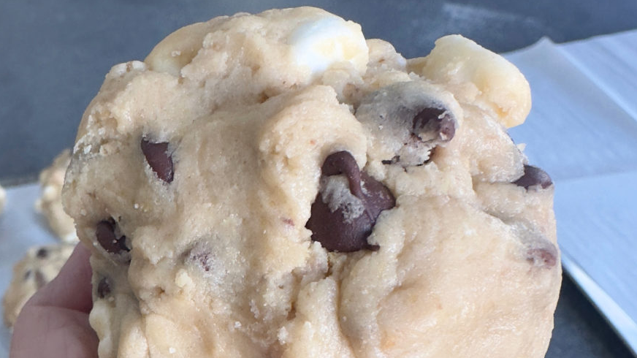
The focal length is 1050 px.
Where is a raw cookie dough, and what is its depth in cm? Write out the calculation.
Position in the image: (318, 232)
Edges: (79, 139), (550, 322)
Apparent span = sqrt((550 - 79)**2 + (322 - 139)**2) = 505 px
Real span ~ 7.2 cm
Distance = focal length * real span / apparent span = 1050 * 7.2 / 505 = 15.0 cm
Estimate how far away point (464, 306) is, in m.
0.145
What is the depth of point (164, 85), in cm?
15.6
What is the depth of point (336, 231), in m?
0.145
